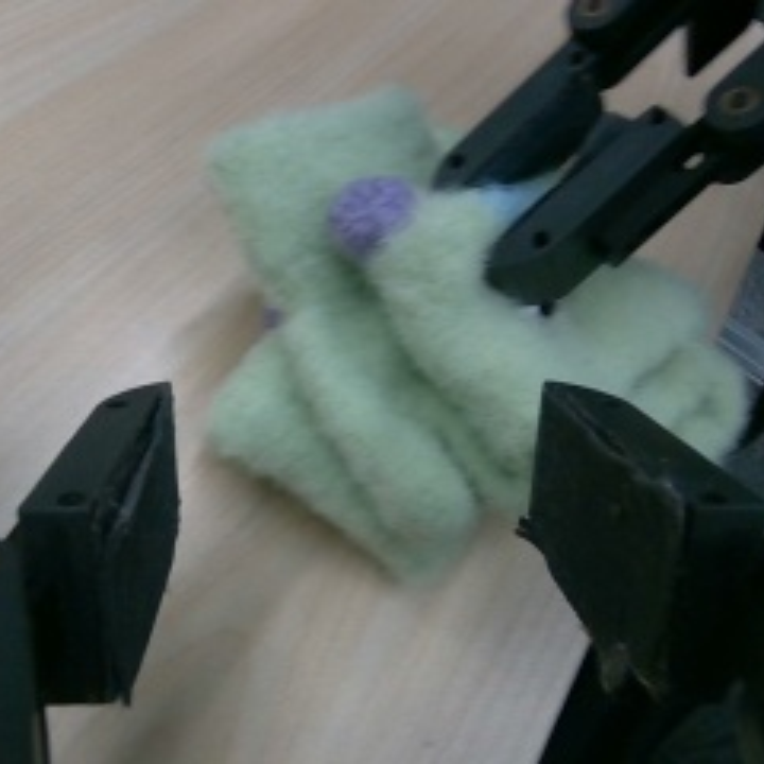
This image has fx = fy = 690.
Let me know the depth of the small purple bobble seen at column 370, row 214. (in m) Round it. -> ~0.12 meters
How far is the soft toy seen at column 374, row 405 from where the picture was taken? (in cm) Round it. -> ~13 centimeters
